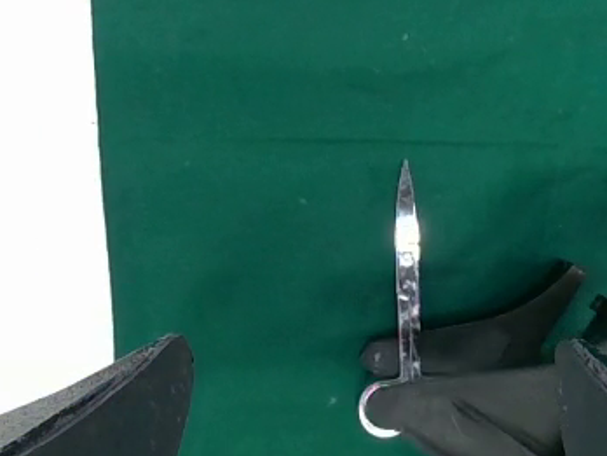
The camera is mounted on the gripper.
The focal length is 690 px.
[request] Roughly how far is the surface at x=177, y=130 from the surface at x=313, y=327 in the actual scene (centimetres)?
[reply] About 11.2 cm.
[request] I'd like to know the distance between the surface at x=262, y=165 and the surface at x=546, y=135. (in centimetres)
[reply] About 14.2 cm.
[request] Which object has the greater depth, the surface at x=541, y=442 or the surface at x=546, y=135?
[reply] The surface at x=546, y=135.
[request] I'm checking: the surface at x=313, y=327 further than 16 cm from the camera? (yes/no)
[reply] Yes.
[request] how far is the surface at x=229, y=214 from the surface at x=541, y=442 in real life
(in centimetres)
[reply] About 16.8 cm.
[request] Can you tell if the surface at x=262, y=165 is more than 70 cm away from the camera? (yes/no)
[reply] No.
